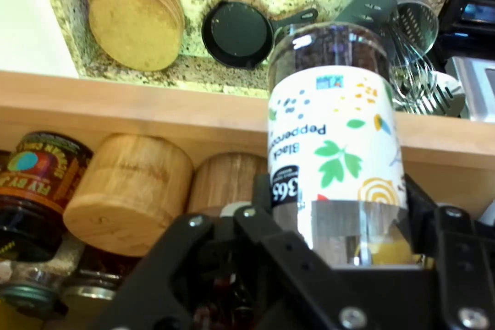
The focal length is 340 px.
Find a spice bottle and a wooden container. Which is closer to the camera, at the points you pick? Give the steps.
Spice bottle: at (334, 150), depth ≈ 13.2 cm
Wooden container: at (127, 203), depth ≈ 23.8 cm
Comparison: 13.2 < 23.8
Answer: spice bottle
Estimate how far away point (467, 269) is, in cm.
8.7
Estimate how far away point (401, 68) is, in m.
0.594
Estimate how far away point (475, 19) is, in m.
0.706
